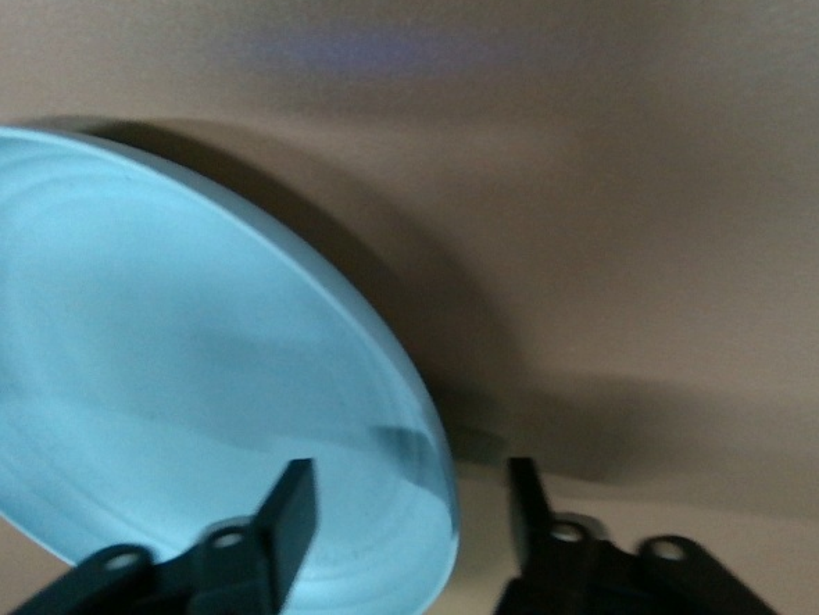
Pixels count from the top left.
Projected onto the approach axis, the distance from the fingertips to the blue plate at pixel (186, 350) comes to 1 centimetre.
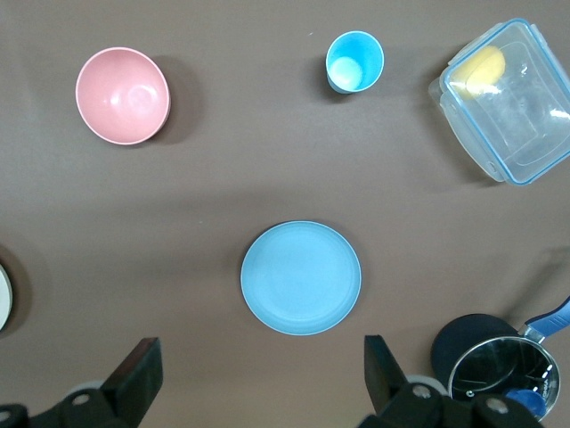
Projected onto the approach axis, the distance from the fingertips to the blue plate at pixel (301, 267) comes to 42 centimetres.
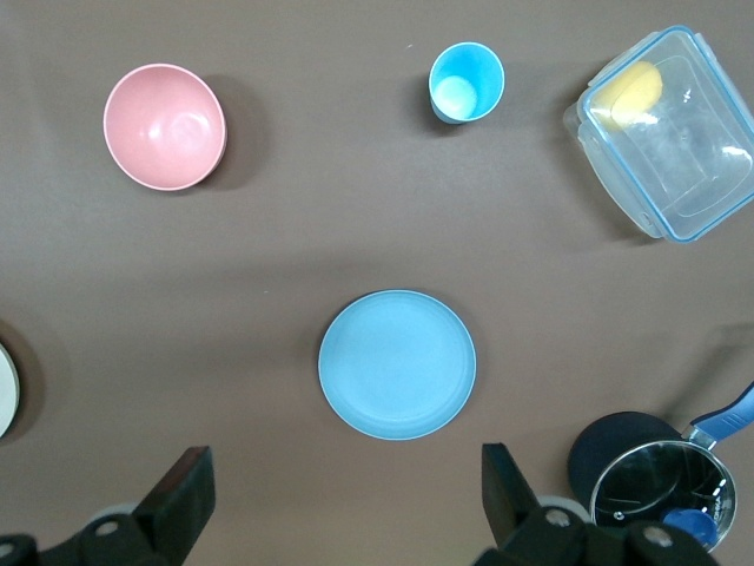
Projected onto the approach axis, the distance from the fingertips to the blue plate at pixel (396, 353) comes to 42 centimetres.
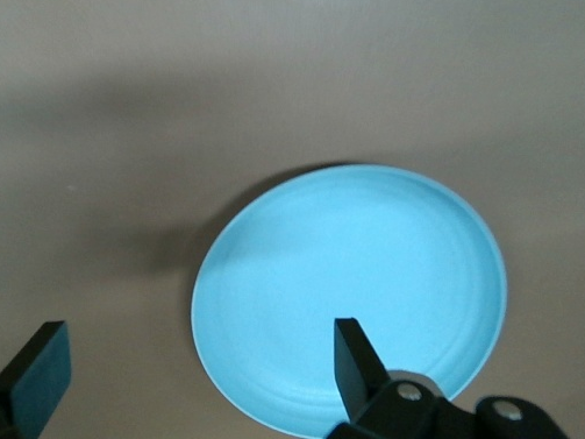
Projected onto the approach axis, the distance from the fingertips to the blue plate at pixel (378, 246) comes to 13 centimetres.
